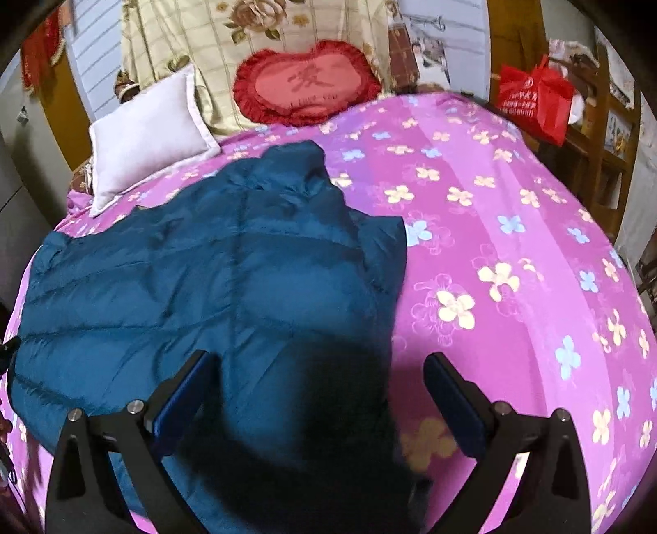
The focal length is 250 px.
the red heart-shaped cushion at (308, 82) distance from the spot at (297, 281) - 72.2 cm
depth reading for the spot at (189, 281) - 14.5 cm
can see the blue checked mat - no
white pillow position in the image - (143, 136)
